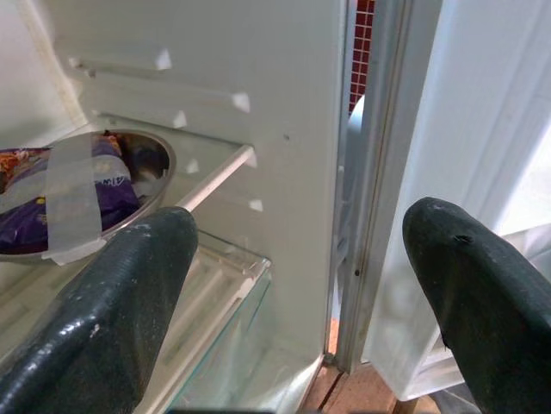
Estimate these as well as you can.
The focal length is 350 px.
The camera depth at the point at (87,267) is 6.6 cm.
The z-distance from the camera to the point at (407,241) is 10.0 cm.
The estimated depth of the point at (263,289) from the camera is 49.7 cm.
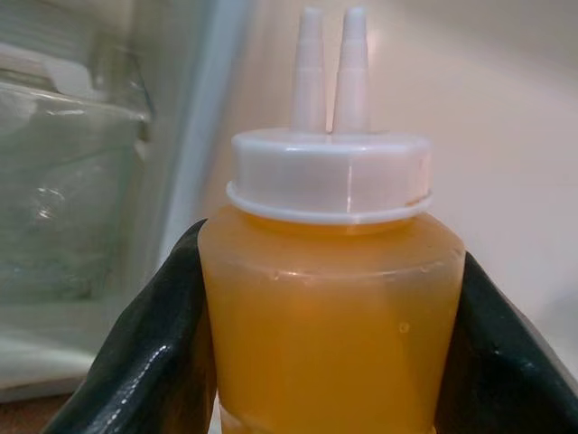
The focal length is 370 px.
The camera depth at the point at (239,339) is 6.1 cm.
The z-distance from the camera to the point at (199,284) is 6.3 cm.
The estimated depth of the point at (240,184) from the camera is 6.4 cm.
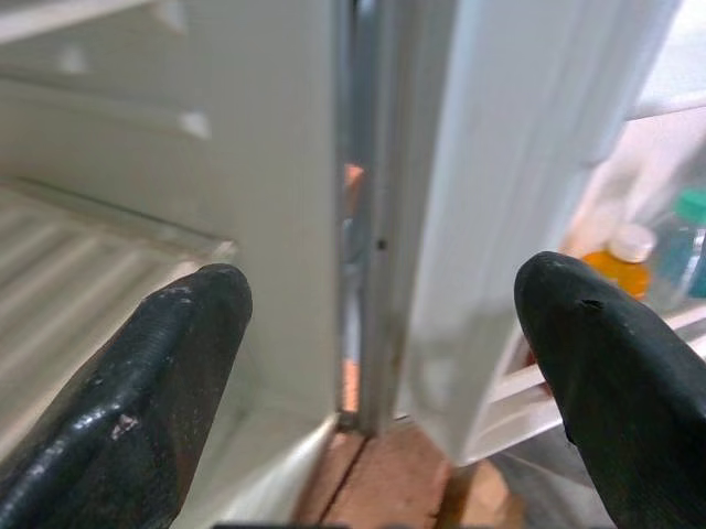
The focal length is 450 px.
The camera depth at the point at (173,326) is 6.7 cm.
The z-distance from the camera to the point at (406,269) is 32.6 cm.
The estimated depth of the point at (477,241) from the camera is 27.7 cm.
